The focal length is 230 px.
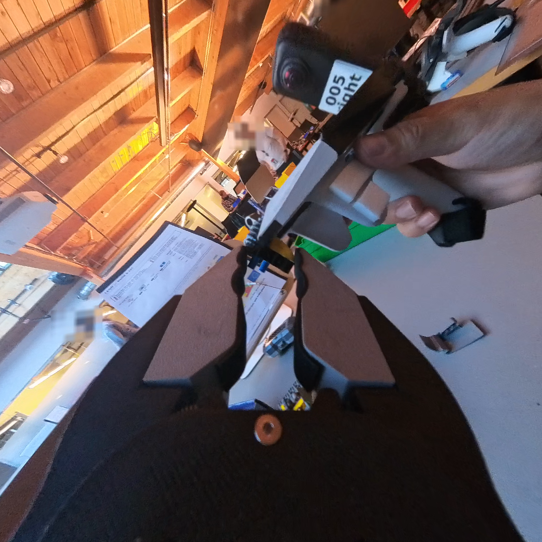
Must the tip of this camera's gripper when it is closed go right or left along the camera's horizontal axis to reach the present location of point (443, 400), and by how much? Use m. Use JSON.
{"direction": "right", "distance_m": 0.045}

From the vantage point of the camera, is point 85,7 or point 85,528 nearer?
point 85,528

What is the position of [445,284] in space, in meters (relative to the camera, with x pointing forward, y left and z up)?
(0.317, -0.243, -0.019)

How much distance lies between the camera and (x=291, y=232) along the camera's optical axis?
17.2 centimetres

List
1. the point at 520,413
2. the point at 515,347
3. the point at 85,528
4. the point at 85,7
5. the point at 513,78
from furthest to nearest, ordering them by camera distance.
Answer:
the point at 85,7
the point at 513,78
the point at 515,347
the point at 520,413
the point at 85,528

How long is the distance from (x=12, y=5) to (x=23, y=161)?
160.9cm

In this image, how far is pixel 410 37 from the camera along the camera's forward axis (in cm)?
259.7

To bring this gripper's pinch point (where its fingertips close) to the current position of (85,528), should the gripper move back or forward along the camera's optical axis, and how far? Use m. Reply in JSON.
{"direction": "back", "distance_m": 0.114}

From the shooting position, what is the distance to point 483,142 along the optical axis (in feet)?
0.41

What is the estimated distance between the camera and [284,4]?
4904 mm

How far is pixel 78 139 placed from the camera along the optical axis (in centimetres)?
342.9

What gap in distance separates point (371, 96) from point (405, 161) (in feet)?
0.13

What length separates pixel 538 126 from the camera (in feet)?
0.38

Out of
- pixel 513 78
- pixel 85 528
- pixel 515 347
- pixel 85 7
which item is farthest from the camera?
pixel 85 7

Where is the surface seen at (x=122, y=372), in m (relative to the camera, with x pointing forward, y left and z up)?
(0.065, 0.042, -0.029)

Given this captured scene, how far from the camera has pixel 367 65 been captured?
16.8cm

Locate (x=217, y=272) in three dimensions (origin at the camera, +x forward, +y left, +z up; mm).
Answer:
(107, 25, -1)

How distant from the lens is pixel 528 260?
10.07 inches

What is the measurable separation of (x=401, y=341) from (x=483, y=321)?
0.871 ft

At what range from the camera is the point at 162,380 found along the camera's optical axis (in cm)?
6.3

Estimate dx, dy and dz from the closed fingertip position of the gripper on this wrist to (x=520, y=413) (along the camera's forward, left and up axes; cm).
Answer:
(3.7, -20.8, -13.3)

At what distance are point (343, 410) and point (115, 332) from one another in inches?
76.13

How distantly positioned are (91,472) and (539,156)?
0.745ft

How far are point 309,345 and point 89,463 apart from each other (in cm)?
5.9

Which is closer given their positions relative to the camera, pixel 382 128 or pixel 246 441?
pixel 246 441

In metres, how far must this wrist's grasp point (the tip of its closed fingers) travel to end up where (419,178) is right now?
0.11

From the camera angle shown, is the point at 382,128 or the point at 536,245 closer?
the point at 382,128
